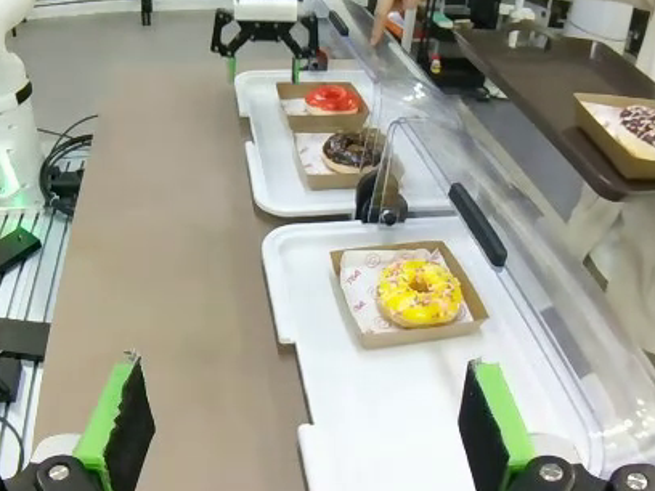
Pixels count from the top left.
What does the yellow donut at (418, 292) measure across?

Roughly 91 millimeters.

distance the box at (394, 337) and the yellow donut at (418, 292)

Roughly 60 millimeters.

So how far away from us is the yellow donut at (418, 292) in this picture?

Roughly 604 millimeters.

